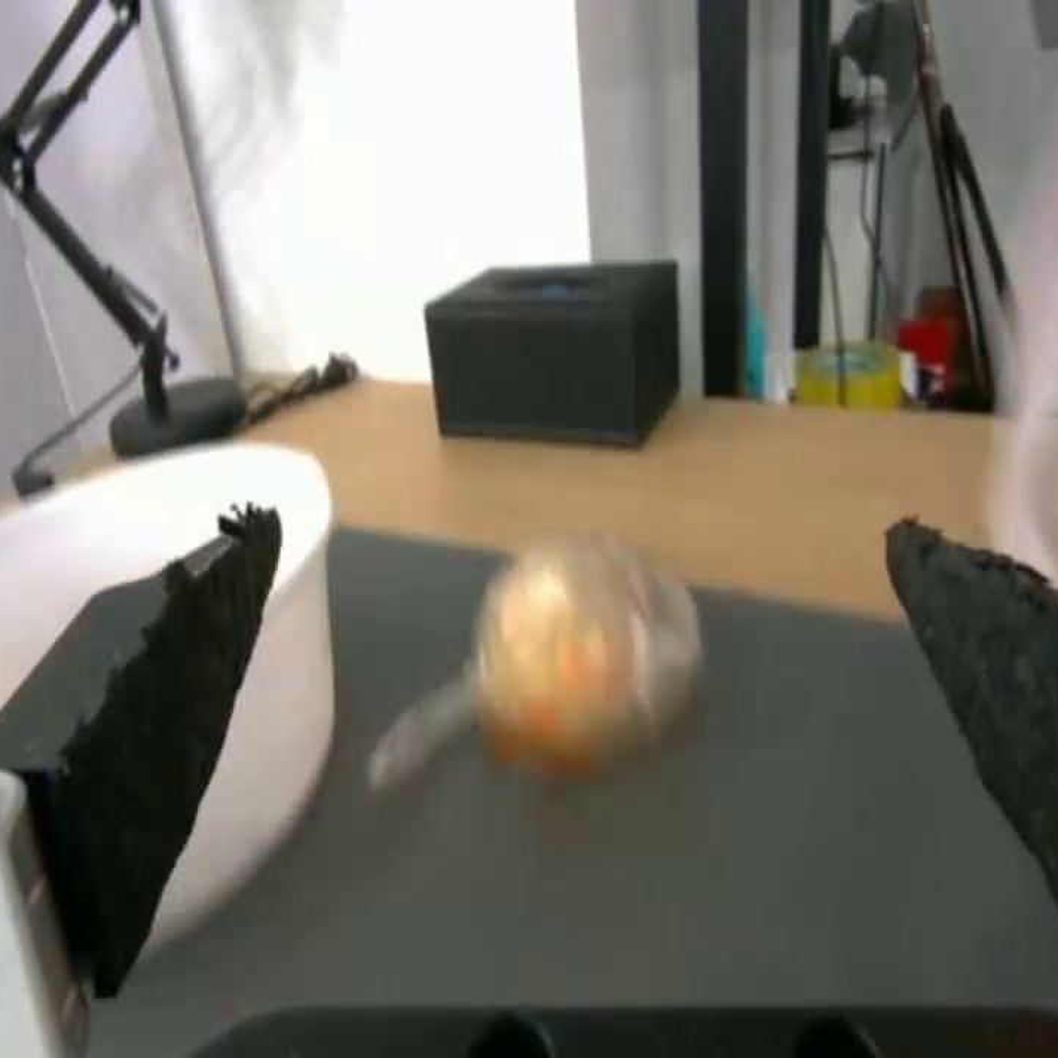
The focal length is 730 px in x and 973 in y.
What would the black rectangular box measure tip to tip?
A: 398 millimetres
B: 127 millimetres
C: 72 millimetres
D: 225 millimetres
Answer: D
What distance is the black rectangular box from the camera at?
A: 611 millimetres
B: 328 millimetres
Answer: A
